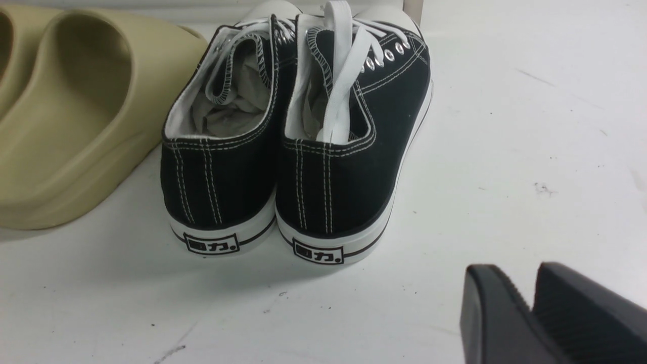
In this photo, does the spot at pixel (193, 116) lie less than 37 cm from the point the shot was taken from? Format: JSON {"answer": true}
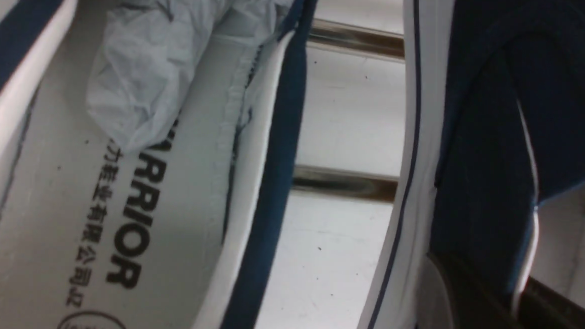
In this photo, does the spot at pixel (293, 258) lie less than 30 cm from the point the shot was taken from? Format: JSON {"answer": true}
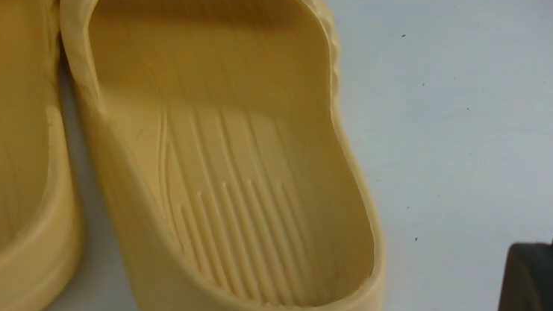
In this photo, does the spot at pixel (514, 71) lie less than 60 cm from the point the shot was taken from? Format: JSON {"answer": true}
